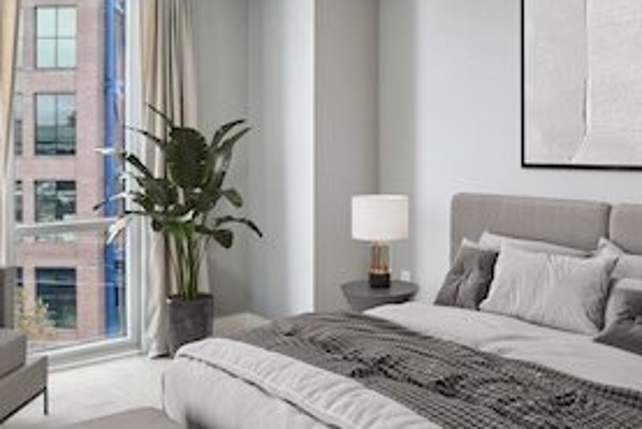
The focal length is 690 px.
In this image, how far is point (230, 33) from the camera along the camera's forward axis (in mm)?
5400

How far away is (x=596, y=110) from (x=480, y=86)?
86 cm

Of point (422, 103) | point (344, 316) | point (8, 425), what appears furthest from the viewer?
point (422, 103)

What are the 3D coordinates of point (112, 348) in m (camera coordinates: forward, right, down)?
(5.16, -1.45, 0.94)

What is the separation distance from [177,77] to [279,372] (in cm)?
313

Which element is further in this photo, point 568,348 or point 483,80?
point 483,80

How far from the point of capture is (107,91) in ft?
16.6

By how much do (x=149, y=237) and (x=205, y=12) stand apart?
174cm

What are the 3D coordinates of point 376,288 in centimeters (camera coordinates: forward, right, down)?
(431, 36, 45)

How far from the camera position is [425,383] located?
2.36m

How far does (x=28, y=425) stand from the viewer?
3932 millimetres

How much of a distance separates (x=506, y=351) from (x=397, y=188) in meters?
2.28

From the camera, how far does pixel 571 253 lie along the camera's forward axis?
3.46m

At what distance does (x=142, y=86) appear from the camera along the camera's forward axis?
16.4 feet

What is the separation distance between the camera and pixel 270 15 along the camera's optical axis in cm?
525

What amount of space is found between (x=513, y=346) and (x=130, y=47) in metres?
3.56

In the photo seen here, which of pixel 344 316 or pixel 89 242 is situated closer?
pixel 344 316

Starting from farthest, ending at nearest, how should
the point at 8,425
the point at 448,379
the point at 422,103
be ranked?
the point at 422,103 → the point at 8,425 → the point at 448,379

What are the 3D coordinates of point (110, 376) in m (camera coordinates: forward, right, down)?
(4.73, -1.34, 1.04)

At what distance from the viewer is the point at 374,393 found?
7.35 feet

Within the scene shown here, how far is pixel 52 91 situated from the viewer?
4857 mm

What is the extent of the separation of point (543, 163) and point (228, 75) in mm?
2640

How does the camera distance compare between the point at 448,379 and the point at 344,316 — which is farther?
the point at 344,316
